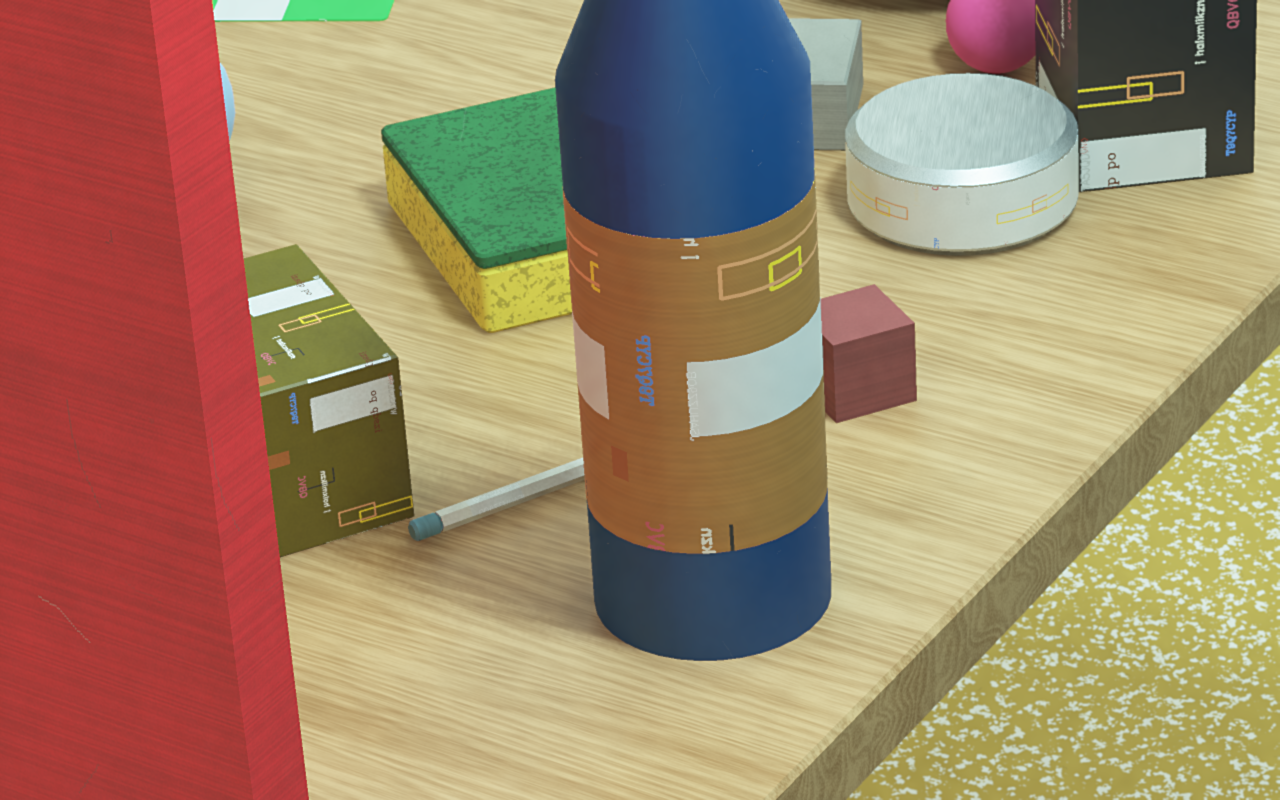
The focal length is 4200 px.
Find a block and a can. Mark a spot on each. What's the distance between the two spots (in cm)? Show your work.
Block: pixel (866, 354), depth ≈ 141.7 cm
Can: pixel (962, 164), depth ≈ 150.6 cm
Difference in the image plane ≈ 7.9 cm
Depth difference = 150.6 − 141.7 = 8.9 cm
Distance = √(difference in the image plane² + depth difference²) = √(7.9² + 8.9²) = 11.9 cm
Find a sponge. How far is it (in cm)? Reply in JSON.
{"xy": [487, 204], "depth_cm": 150.6}
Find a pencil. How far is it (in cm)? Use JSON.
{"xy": [496, 500], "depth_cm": 138.5}
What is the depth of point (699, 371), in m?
1.254
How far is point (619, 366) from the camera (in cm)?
126.2
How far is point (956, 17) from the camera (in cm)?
162.7
